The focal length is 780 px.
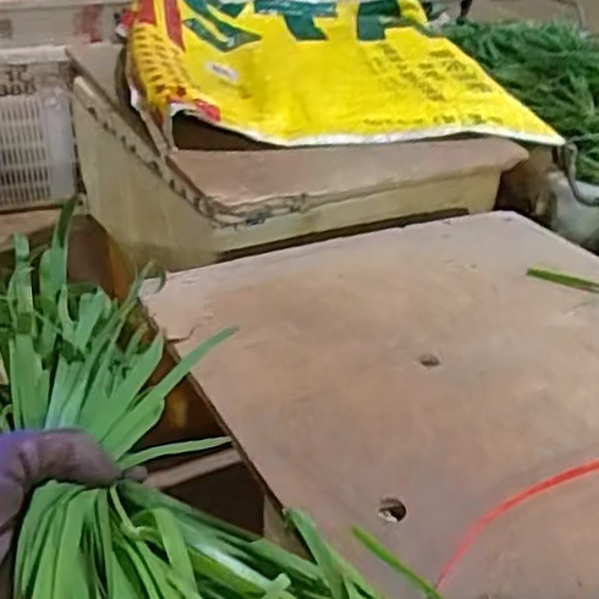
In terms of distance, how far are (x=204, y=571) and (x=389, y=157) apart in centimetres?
74.5

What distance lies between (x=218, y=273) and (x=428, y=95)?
0.541 m

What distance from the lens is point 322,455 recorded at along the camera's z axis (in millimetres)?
605

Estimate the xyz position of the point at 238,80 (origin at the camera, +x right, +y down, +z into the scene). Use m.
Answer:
(-0.092, -0.329, 1.187)

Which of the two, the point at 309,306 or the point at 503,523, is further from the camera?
the point at 309,306

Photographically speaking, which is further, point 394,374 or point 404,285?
point 404,285

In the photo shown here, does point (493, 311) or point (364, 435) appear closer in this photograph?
point (364, 435)

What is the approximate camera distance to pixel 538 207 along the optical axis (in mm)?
1209

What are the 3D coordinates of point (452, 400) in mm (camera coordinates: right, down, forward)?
(131, 87, 671)

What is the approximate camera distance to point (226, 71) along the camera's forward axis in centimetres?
120.1

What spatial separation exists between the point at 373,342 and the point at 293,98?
0.539 meters

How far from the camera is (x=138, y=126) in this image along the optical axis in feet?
3.293

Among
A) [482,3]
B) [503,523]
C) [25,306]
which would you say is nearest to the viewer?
[25,306]

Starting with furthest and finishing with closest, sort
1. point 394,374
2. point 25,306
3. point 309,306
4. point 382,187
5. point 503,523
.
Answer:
point 382,187, point 309,306, point 394,374, point 503,523, point 25,306

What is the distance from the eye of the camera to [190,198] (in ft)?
3.179

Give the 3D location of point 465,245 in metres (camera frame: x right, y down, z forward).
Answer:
(0.194, -0.063, 0.930)

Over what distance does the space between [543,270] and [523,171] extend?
0.377 meters

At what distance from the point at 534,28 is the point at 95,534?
158.9 cm

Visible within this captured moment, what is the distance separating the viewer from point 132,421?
1.486 feet

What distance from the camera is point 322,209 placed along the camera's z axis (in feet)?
3.165

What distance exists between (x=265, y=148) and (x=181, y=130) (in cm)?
11.0

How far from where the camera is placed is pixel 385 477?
1.939ft

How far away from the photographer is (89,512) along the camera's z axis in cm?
38.1
